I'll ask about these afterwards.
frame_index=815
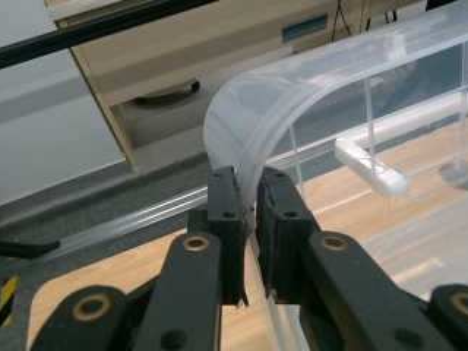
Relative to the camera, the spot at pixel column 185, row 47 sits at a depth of 1.22 meters.
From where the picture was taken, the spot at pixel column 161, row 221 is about 1.23 meters away.
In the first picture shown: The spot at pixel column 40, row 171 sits 1.27 meters from the camera.
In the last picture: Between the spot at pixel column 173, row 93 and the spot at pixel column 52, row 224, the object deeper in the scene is the spot at pixel column 173, row 93.
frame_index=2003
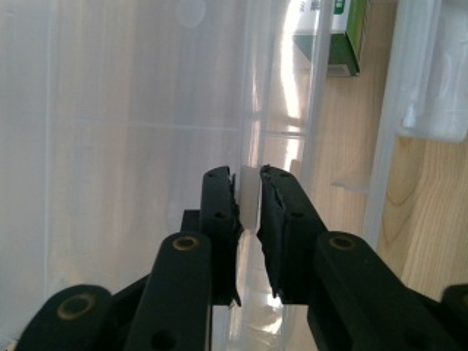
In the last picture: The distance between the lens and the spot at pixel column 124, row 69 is 0.20 meters.
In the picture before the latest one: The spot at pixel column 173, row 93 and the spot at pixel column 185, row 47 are 0.66 meters apart.
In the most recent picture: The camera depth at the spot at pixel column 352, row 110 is 0.24 meters.
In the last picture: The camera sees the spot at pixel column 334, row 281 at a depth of 0.06 meters.
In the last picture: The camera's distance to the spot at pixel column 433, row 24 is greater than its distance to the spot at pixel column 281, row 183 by 0.03 meters.
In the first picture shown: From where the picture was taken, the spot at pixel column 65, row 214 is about 1.31 meters away.
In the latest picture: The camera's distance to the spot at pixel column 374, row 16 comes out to 0.23 meters.
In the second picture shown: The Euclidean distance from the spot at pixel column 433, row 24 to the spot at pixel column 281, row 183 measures 0.10 meters.
